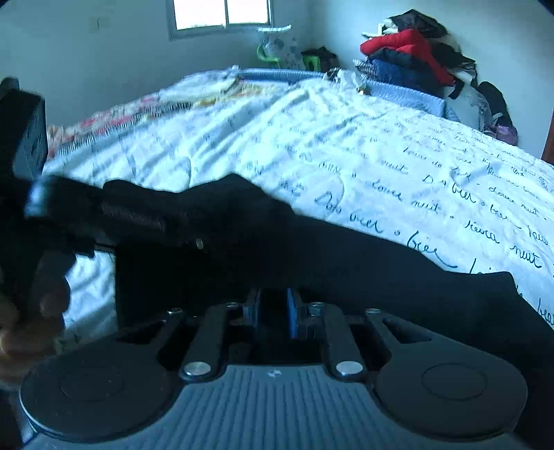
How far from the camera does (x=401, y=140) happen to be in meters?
0.383

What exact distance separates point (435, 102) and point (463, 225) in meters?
0.838

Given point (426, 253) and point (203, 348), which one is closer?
point (203, 348)

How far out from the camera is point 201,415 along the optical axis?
4.0 centimetres

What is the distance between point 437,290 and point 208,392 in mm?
148

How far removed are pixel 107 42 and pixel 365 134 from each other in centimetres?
204.9

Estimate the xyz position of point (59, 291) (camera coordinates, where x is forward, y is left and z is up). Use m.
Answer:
(0.112, 0.131, -0.035)

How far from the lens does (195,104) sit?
72.5 cm

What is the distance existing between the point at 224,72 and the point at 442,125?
1.067 metres

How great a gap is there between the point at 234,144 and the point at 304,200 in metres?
0.197

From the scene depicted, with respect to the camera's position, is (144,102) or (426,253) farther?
(144,102)

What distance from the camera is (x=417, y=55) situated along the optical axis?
119.6cm

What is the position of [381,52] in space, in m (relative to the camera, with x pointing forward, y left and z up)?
(1.383, -0.758, 1.279)

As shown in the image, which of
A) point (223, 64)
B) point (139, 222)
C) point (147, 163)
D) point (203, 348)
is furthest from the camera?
point (223, 64)

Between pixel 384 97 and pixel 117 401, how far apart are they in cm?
111.8

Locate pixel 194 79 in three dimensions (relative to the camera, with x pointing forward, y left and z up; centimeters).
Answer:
(103.7, 38.4, 73.7)

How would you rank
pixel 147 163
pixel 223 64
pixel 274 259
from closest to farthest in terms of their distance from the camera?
pixel 274 259 → pixel 147 163 → pixel 223 64

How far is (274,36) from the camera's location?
185.8 cm

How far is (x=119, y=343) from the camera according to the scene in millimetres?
59

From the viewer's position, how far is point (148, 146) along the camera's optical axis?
0.411 meters

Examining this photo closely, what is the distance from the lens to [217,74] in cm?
109.2

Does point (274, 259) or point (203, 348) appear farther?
point (274, 259)

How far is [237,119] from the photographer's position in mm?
465
